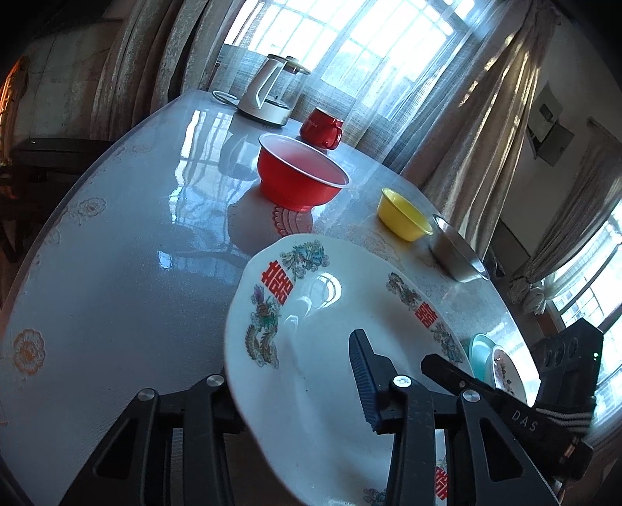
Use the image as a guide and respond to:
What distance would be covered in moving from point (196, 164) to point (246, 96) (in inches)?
13.12

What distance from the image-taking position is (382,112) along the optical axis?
942 mm

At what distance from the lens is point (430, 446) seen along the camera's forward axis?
0.145 ft

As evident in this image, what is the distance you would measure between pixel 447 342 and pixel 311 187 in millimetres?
193

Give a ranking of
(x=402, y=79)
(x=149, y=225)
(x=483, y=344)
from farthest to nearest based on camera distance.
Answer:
(x=402, y=79) > (x=483, y=344) > (x=149, y=225)

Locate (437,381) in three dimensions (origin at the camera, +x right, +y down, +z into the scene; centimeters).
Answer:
(9.3, 8.0, 14.1)

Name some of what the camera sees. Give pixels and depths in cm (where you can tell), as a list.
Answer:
- red bowl (303,183): 22.6 cm
- steel bowl (459,253): 35.6 cm
- yellow bowl (404,214)
- white plate (311,311): 15.1 cm

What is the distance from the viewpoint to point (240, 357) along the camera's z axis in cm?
8.2

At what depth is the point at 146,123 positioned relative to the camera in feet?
0.808

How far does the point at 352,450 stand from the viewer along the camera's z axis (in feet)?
0.319

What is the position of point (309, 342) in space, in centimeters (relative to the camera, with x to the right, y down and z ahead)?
(0.0, 4.2, 13.6)

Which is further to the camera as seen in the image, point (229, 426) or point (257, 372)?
point (257, 372)

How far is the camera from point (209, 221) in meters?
0.182

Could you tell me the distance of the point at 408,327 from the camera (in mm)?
182

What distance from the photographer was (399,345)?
17.3 centimetres

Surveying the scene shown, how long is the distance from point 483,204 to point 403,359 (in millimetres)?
1446

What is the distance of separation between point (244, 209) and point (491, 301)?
0.604 m
